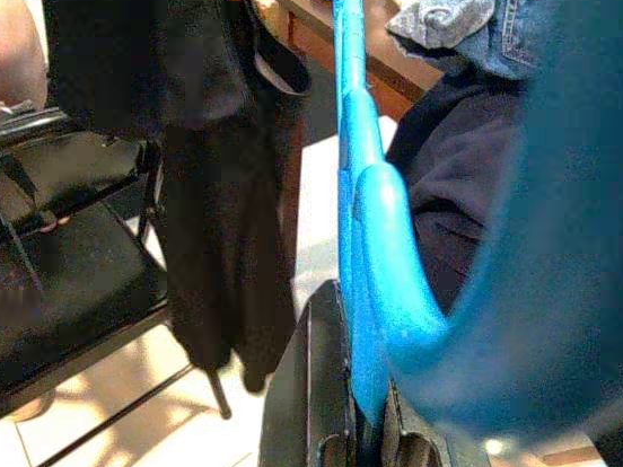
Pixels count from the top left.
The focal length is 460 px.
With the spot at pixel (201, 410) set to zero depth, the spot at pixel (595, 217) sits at -93.1 cm.
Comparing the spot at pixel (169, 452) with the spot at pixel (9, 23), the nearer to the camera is the spot at pixel (9, 23).
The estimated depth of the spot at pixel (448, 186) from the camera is 35.5 cm.
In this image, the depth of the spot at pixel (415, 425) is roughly 6.4 cm.
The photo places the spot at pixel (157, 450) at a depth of 90.1 cm.
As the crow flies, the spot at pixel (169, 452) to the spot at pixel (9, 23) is 77.6 cm.
